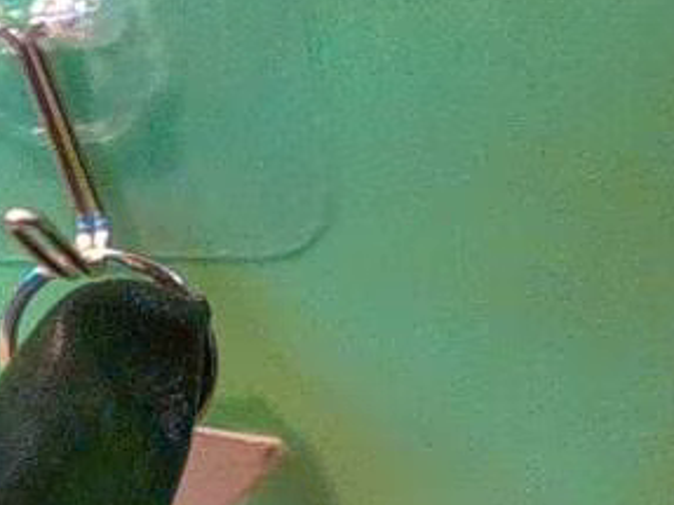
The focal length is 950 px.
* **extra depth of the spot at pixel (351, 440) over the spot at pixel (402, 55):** 24 mm
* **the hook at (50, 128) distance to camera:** 104 mm
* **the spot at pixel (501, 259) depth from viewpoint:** 106 mm
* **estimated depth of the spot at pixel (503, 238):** 105 mm
